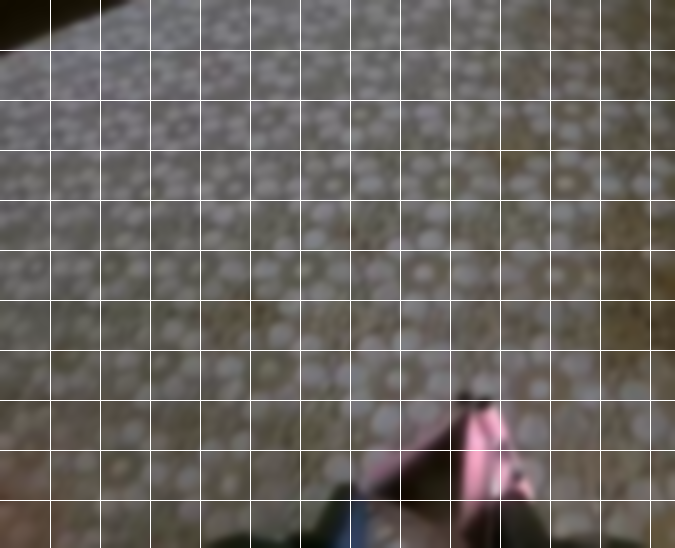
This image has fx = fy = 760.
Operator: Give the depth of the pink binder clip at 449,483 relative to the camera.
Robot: 132 mm
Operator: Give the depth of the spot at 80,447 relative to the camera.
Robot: 283 mm
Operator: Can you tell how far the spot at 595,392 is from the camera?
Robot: 233 mm
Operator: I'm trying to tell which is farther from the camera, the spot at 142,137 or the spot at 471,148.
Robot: the spot at 142,137
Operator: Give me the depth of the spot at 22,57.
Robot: 520 mm
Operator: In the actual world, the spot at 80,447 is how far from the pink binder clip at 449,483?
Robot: 196 mm
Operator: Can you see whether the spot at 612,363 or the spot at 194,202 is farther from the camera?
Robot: the spot at 194,202
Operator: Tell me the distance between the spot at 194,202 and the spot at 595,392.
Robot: 202 mm
